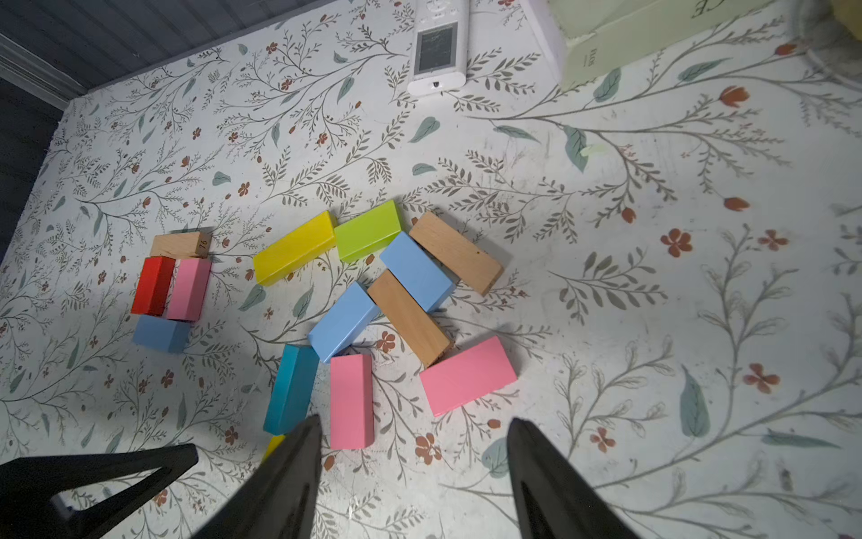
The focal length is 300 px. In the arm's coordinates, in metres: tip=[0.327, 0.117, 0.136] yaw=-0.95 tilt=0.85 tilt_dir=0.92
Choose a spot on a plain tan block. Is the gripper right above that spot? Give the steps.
Plain tan block: at (417, 328)
Where the gripper would land: (477, 405)
Error right in the image ≈ -0.040 m
Error up in the image ≈ 0.049 m
Image right, in the arm's axes = (cos(yaw), sin(yaw)) = (cos(-0.95), sin(-0.95)) = (0.582, -0.813)
Image up, in the arm's axes = (-sin(yaw), cos(yaw)) = (0.813, 0.582)
Move = error right × image right + error up × image up = -0.040 × (0.582, -0.813) + 0.049 × (0.813, 0.582) = (0.017, 0.061) m
New position = tip + move = (0.327, 0.117) + (0.017, 0.061) = (0.344, 0.178) m
Distance to move = √(0.017² + 0.061²) = 0.063 m
Lined up (within 0.02 m)? 0.063 ≥ 0.02, so no
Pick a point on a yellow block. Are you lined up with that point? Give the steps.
Yellow block: at (310, 240)
Where the gripper would land: (477, 405)
Error right in the image ≈ -0.144 m
Error up in the image ≈ 0.127 m
Image right, in the arm's axes = (cos(yaw), sin(yaw)) = (cos(-0.95), sin(-0.95)) = (0.582, -0.813)
Image up, in the arm's axes = (-sin(yaw), cos(yaw)) = (0.813, 0.582)
Move = error right × image right + error up × image up = -0.144 × (0.582, -0.813) + 0.127 × (0.813, 0.582) = (0.019, 0.191) m
New position = tip + move = (0.327, 0.117) + (0.019, 0.191) = (0.346, 0.308) m
Distance to move = √(0.019² + 0.191²) = 0.192 m
Lined up (within 0.02 m)? 0.192 ≥ 0.02, so no
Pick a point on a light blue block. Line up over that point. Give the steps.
Light blue block: at (354, 309)
Where the gripper would land: (477, 405)
Error right in the image ≈ -0.094 m
Error up in the image ≈ 0.065 m
Image right, in the arm's axes = (cos(yaw), sin(yaw)) = (cos(-0.95), sin(-0.95)) = (0.582, -0.813)
Image up, in the arm's axes = (-sin(yaw), cos(yaw)) = (0.813, 0.582)
Move = error right × image right + error up × image up = -0.094 × (0.582, -0.813) + 0.065 × (0.813, 0.582) = (-0.002, 0.114) m
New position = tip + move = (0.327, 0.117) + (-0.002, 0.114) = (0.325, 0.231) m
Distance to move = √((-0.002)² + 0.114²) = 0.114 m
Already lined up (within 0.02 m)? 0.114 ≥ 0.02, so no
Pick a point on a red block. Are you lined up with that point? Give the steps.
Red block: at (151, 296)
Where the gripper would land: (477, 405)
Error right in the image ≈ -0.344 m
Error up in the image ≈ 0.090 m
Image right, in the arm's axes = (cos(yaw), sin(yaw)) = (cos(-0.95), sin(-0.95)) = (0.582, -0.813)
Image up, in the arm's axes = (-sin(yaw), cos(yaw)) = (0.813, 0.582)
Move = error right × image right + error up × image up = -0.344 × (0.582, -0.813) + 0.090 × (0.813, 0.582) = (-0.127, 0.332) m
New position = tip + move = (0.327, 0.117) + (-0.127, 0.332) = (0.200, 0.449) m
Distance to move = √((-0.127)² + 0.332²) = 0.355 m
Lined up (within 0.02 m)? 0.355 ≥ 0.02, so no
